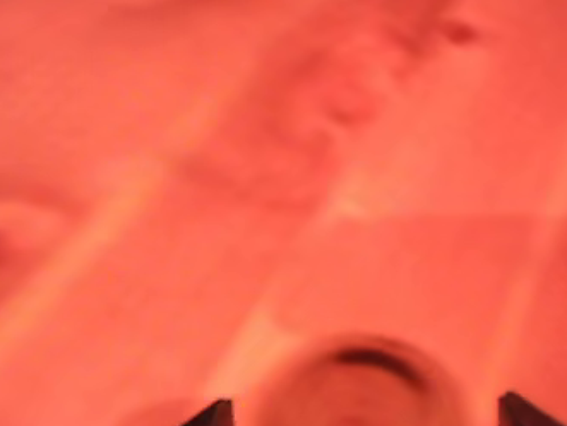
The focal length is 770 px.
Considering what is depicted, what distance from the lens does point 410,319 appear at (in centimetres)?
15.6

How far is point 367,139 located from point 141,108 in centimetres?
6.0

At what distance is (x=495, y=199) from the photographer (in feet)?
0.589

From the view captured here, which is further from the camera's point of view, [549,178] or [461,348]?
[549,178]

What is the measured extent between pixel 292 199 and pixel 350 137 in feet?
0.087

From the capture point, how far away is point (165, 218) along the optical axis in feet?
0.585

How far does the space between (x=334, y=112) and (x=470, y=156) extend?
0.123 feet

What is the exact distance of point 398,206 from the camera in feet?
0.587

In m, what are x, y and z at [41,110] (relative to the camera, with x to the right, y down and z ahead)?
(-0.062, -0.026, 0.206)

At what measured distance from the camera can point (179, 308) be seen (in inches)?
6.29

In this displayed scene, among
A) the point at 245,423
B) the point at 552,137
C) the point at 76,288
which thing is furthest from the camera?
the point at 552,137

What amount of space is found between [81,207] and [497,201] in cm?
9.7

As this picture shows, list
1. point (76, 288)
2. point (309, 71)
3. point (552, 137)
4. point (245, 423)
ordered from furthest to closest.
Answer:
point (309, 71), point (552, 137), point (76, 288), point (245, 423)

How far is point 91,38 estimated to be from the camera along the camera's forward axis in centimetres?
22.9

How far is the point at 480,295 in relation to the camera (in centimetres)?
16.0

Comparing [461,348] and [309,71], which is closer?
[461,348]

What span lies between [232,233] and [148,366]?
0.124 ft

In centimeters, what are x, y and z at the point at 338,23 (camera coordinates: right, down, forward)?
(1.6, -5.7, 23.2)

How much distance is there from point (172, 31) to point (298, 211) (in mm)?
82

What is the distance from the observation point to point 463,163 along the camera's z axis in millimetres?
189

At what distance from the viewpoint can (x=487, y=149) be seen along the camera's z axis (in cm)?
19.2

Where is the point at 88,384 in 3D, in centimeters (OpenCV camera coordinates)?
(-3.7, 3.3, 14.8)
